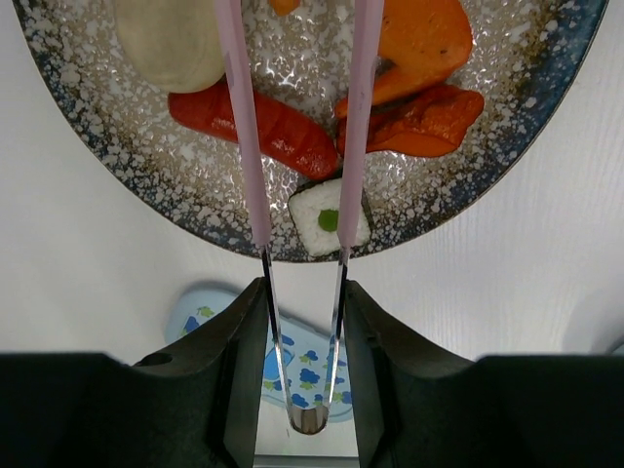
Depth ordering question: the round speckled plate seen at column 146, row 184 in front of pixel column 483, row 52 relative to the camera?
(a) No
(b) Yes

(a)

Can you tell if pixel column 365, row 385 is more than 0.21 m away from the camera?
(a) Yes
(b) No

(b)

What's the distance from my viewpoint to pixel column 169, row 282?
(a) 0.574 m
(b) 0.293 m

(b)

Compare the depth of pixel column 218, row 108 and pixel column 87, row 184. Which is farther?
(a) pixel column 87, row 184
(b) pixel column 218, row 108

(a)

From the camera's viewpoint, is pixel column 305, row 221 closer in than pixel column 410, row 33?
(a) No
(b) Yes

(a)

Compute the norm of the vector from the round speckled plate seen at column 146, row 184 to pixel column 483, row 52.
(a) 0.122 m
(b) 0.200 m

(b)

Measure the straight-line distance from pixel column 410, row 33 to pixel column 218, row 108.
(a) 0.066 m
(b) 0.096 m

(b)

